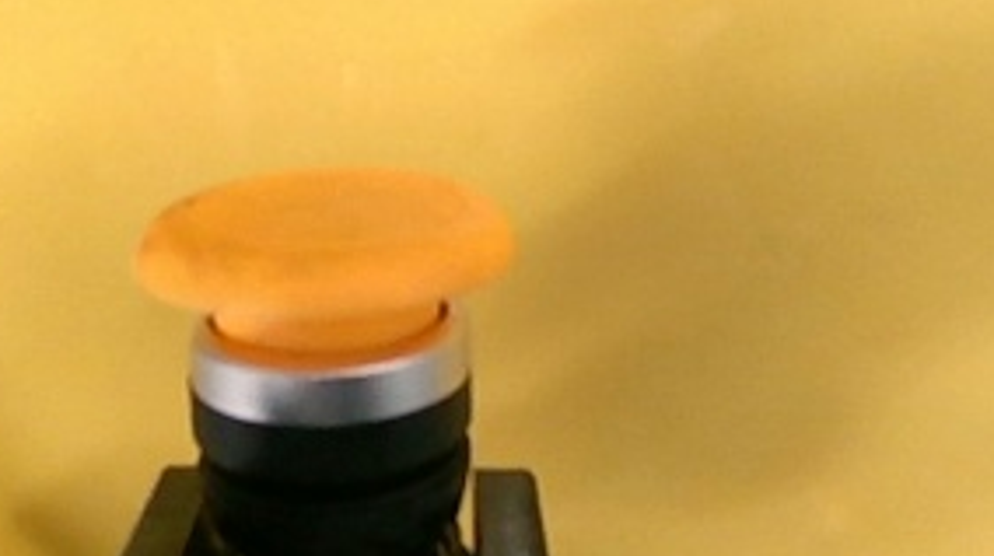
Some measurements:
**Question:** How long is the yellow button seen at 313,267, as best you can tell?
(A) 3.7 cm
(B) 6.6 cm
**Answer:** A

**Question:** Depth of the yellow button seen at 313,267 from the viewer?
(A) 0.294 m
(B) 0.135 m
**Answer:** B

